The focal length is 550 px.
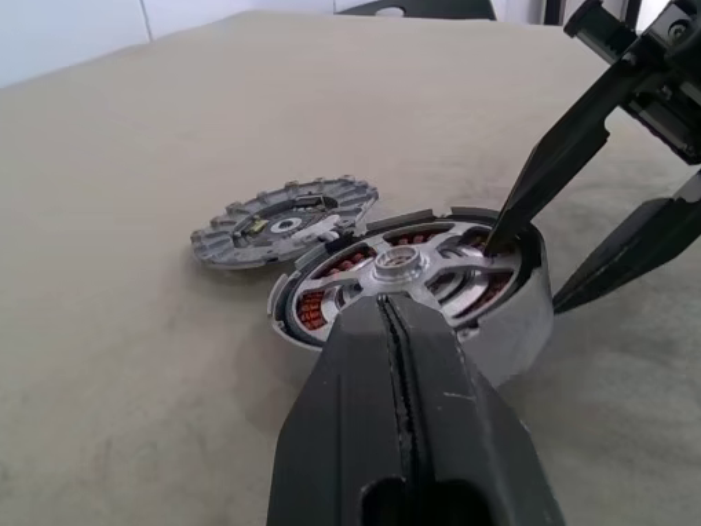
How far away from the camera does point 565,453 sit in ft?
0.49

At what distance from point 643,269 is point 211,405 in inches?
5.92

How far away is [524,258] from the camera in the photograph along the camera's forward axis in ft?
0.57

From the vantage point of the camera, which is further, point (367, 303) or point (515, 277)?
point (515, 277)

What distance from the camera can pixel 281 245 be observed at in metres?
0.23

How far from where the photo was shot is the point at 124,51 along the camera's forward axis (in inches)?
26.57

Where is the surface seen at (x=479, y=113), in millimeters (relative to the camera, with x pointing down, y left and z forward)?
(-105, -91, 381)

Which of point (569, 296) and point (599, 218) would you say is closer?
point (569, 296)

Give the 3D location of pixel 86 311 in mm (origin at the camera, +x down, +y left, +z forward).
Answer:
(21, 113, 226)

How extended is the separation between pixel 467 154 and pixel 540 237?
0.15 meters

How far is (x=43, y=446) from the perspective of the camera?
168mm

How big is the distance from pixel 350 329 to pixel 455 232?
11.9 cm

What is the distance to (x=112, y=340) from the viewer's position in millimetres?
210

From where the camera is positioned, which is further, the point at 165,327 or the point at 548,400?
the point at 165,327

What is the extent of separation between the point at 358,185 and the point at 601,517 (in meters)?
0.18

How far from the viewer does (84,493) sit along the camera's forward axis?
153 mm

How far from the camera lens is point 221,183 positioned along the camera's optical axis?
0.32 meters

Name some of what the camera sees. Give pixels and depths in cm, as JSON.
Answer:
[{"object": "motor housing", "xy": [287, 320], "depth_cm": 17.4}]
